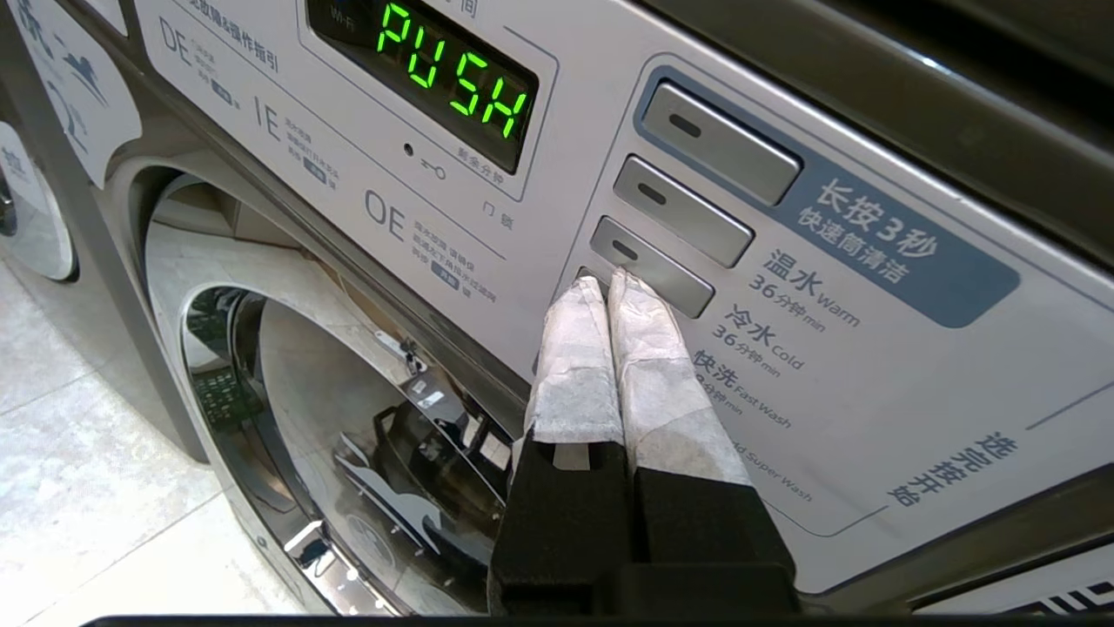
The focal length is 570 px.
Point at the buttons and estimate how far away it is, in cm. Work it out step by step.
Position in the image: (652, 265)
Opposite edges: (596, 229), (707, 306)
Apparent size = sqrt((707 - 596)^2 + (306 - 229)^2) = 135 px
True size: about 3.0 cm
Depth = focal length * true size / apparent size = 570 * 3.0 / 135 = 12.7 cm
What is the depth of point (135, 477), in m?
0.90
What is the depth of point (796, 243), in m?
0.10
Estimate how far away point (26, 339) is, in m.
1.00
